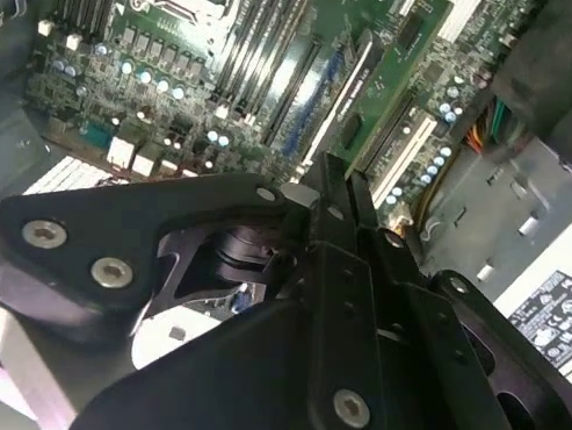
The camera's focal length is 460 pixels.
- Not the pixel distance, the real one: how far is pixel column 321, row 276 from pixel column 355, row 279?
- 0.8 cm.
- How much depth separates pixel column 292, row 312 from pixel column 69, row 134?
(1) 27.6 cm
(2) 14.8 cm
- (1) 27.6 cm
- From the camera's point of view, which is nearer: pixel column 321, row 276 or pixel column 376, row 294?
(1) pixel column 376, row 294
(2) pixel column 321, row 276
- (2) pixel column 321, row 276
- From this vantage point, how far off is pixel column 125, row 1?
(1) 57.5 cm
(2) 32.2 cm
(3) 18.1 cm
- (2) 32.2 cm
- Which one is closer up, pixel column 355, row 279 or pixel column 511, row 87?
(1) pixel column 511, row 87
(2) pixel column 355, row 279
- (2) pixel column 355, row 279
